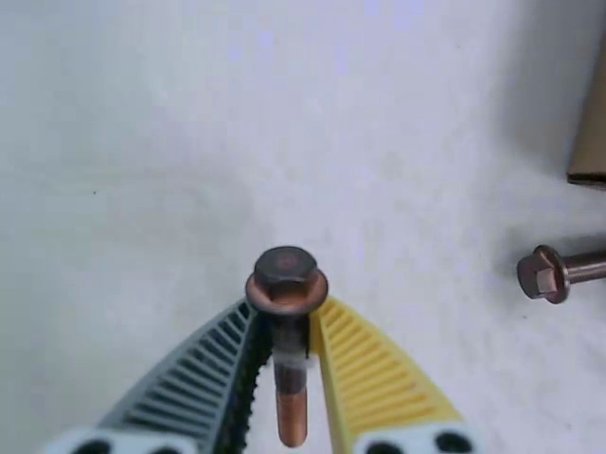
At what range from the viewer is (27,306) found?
18.7cm

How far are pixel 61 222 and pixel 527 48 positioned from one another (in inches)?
7.81

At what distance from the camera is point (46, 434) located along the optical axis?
0.618ft

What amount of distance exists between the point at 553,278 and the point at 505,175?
0.134ft

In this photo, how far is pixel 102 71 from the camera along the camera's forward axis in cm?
17.7

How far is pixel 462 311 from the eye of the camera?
166 millimetres

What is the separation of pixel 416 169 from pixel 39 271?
16.4 centimetres

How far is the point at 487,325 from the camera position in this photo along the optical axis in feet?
0.543

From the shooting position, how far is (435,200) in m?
0.165

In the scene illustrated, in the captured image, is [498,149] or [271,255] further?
[498,149]

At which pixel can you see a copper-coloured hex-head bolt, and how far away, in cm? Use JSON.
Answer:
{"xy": [286, 278], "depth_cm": 10.6}

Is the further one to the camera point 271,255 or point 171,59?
point 171,59

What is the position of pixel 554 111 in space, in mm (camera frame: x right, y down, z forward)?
(93, -43, 159)

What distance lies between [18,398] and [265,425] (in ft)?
0.367

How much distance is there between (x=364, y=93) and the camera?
0.544 feet

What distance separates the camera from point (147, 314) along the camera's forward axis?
0.593 ft

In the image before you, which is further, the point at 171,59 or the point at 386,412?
the point at 171,59

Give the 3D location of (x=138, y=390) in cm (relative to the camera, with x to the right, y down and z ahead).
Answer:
(-3.3, 3.3, 8.7)
